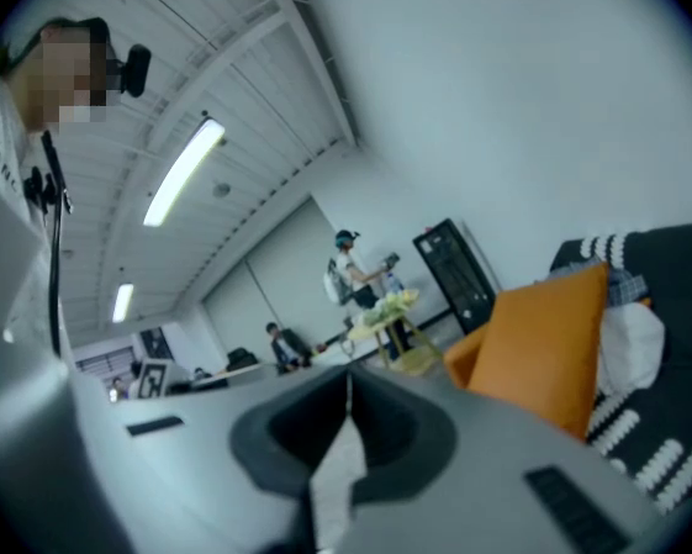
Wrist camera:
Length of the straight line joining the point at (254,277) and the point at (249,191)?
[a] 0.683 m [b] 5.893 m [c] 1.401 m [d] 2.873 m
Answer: c
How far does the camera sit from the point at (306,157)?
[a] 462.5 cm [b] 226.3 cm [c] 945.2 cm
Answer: b
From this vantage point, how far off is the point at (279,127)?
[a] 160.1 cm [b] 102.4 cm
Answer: a
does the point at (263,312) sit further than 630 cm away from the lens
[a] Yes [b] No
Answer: b
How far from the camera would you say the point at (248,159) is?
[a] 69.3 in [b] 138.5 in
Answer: a
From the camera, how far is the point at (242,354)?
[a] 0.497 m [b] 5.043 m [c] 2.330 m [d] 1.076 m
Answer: c
